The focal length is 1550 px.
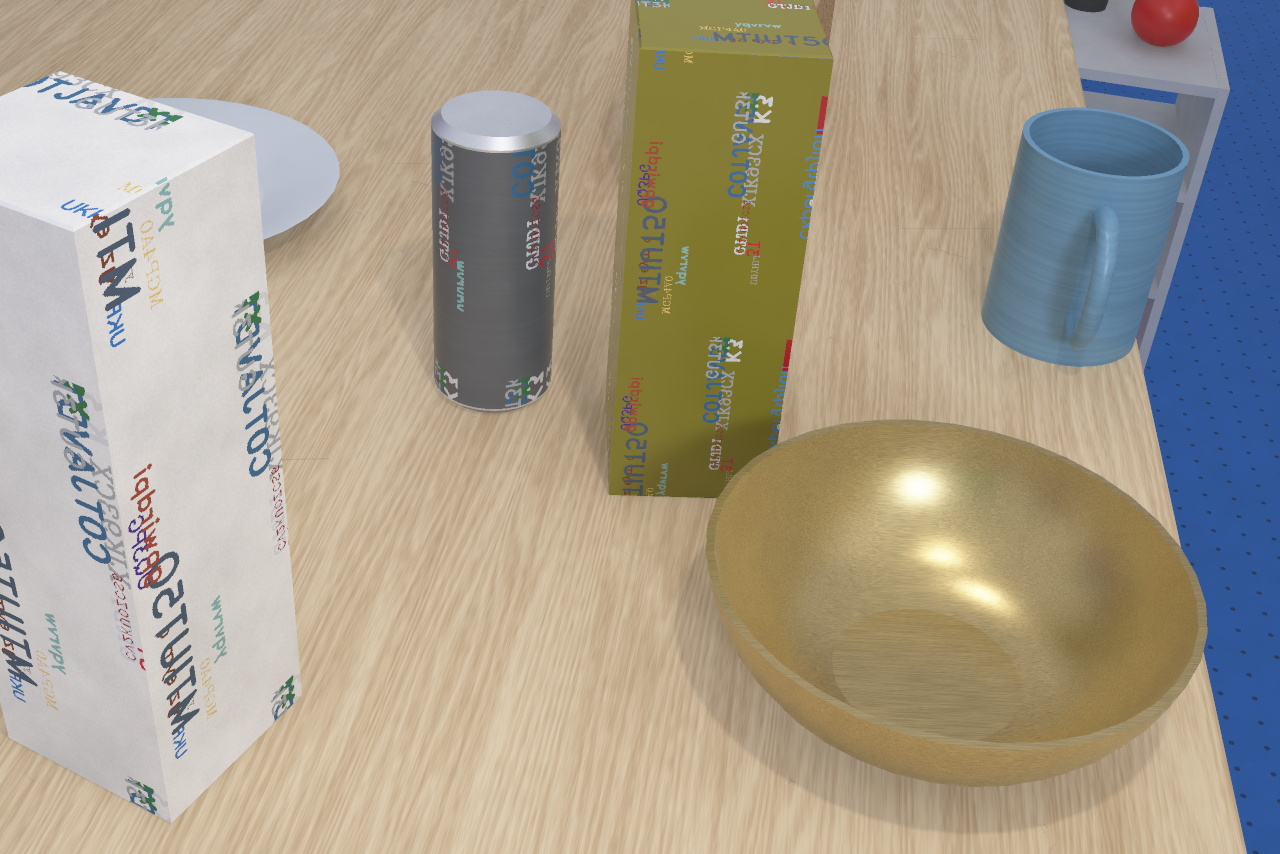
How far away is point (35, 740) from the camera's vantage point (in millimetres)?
512

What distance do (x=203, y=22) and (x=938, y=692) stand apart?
718mm

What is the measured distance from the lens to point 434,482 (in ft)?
2.129

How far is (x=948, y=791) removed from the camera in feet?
1.737

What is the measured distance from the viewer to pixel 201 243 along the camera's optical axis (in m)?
0.415

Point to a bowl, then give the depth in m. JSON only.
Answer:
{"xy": [952, 600], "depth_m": 0.602}

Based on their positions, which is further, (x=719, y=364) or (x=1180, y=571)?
(x=719, y=364)

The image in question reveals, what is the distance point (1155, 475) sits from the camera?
0.687 metres

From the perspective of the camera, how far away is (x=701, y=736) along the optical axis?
0.543m

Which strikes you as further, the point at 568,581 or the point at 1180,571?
the point at 568,581

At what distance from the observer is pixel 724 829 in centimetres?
51.0

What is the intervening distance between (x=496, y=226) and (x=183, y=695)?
0.789ft

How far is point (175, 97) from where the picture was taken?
0.936 meters

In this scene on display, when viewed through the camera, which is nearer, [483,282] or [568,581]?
[568,581]

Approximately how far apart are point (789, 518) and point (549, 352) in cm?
15.3

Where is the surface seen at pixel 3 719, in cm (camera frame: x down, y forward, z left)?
(10.0, 52.8, 21.7)

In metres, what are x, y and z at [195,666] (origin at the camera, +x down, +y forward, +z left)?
(0.074, 0.479, 0.137)

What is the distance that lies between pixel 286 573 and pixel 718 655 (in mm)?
164
